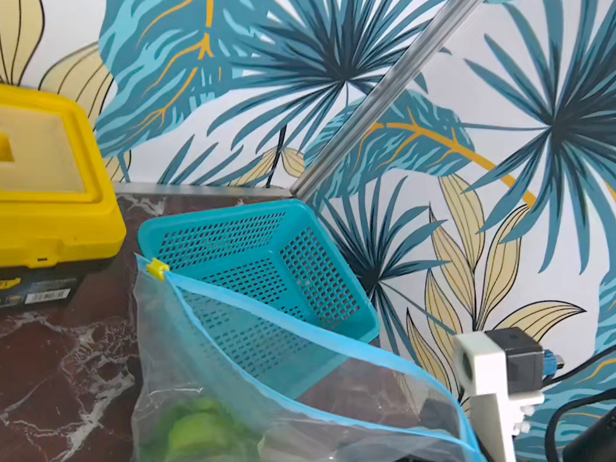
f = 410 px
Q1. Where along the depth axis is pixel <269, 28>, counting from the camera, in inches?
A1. Its depth is about 23.4 inches.

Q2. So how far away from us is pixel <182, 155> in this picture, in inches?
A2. Its depth is about 27.6 inches.

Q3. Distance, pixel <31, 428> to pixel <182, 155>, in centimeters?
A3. About 44.1 centimeters, straight-line.

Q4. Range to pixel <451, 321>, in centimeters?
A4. I'd estimate 77.8 centimeters.

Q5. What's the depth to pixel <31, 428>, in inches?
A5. The camera is 15.3 inches from pixel <31, 428>.

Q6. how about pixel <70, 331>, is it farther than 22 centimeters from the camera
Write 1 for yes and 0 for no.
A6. 1

